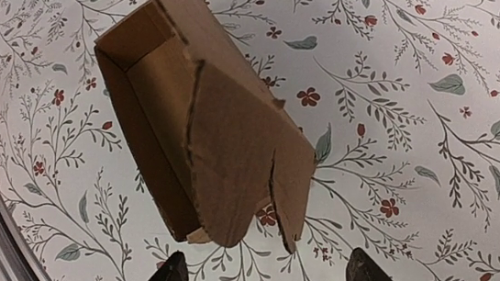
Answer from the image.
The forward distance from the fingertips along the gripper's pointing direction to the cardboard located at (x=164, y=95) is 180 mm.
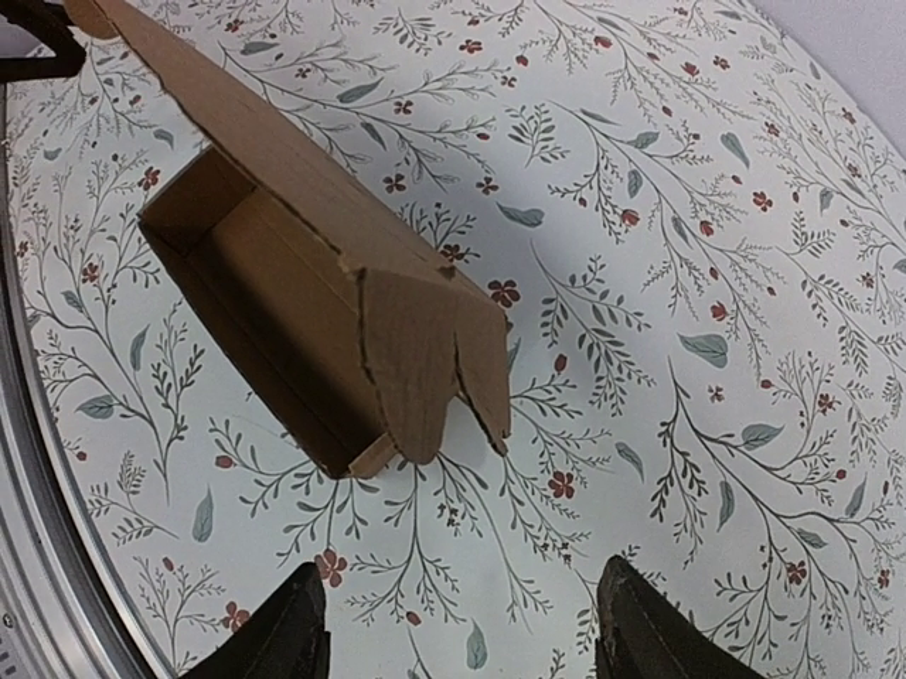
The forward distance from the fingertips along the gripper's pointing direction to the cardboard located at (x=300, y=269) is 185 mm.
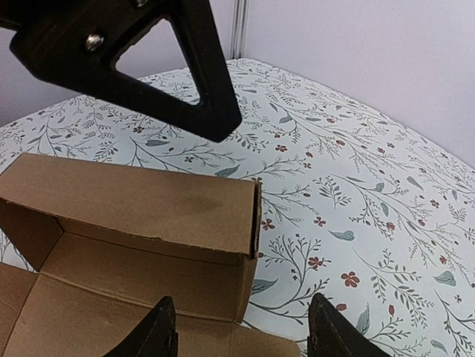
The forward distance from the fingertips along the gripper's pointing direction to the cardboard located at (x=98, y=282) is 57 mm.
